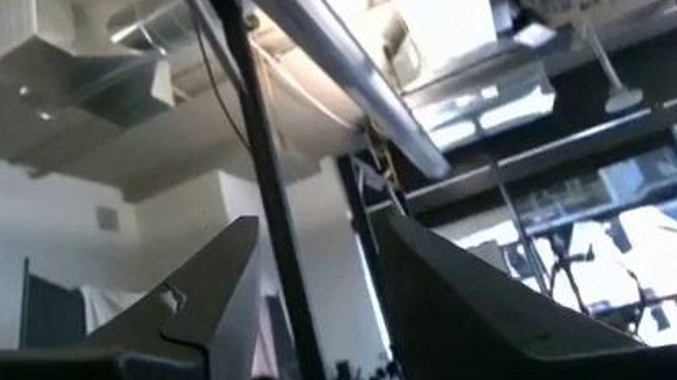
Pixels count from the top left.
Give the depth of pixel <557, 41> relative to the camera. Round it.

approximately 415 centimetres

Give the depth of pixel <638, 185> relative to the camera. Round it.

approximately 438 centimetres

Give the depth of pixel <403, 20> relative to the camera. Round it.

approximately 334 centimetres

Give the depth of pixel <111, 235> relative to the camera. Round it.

approximately 428 centimetres

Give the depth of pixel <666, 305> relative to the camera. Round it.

approximately 409 centimetres

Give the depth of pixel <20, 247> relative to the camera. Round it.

approximately 355 centimetres

